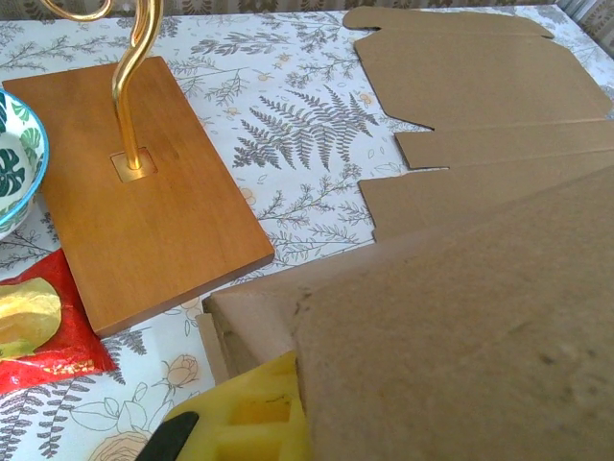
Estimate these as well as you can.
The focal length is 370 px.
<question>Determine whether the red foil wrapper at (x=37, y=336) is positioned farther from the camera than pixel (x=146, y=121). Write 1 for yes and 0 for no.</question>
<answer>0</answer>
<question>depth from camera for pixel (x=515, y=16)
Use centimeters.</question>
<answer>I'd estimate 56.2 cm.</answer>
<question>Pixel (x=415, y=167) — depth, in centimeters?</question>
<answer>Estimated at 35.6 cm.</answer>
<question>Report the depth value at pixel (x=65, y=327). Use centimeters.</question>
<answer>It's 20.6 cm away.</answer>
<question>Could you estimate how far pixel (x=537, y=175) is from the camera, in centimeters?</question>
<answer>About 39.4 cm from the camera.</answer>
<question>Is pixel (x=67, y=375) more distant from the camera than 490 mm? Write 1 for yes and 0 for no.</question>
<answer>0</answer>
